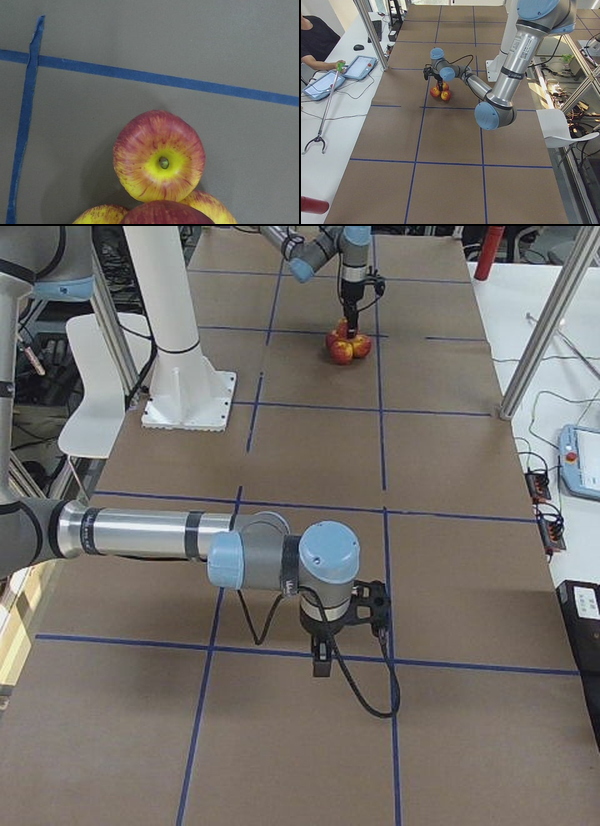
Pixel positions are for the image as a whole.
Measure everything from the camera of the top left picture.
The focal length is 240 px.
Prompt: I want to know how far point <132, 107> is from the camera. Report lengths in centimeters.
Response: 21.8

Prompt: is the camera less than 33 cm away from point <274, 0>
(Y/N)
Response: Y

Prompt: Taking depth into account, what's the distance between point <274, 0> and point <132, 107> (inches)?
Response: 6.6

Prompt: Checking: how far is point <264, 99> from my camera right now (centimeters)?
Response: 22.9

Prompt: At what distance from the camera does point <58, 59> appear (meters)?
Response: 0.210

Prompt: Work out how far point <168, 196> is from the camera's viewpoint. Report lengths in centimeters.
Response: 16.1

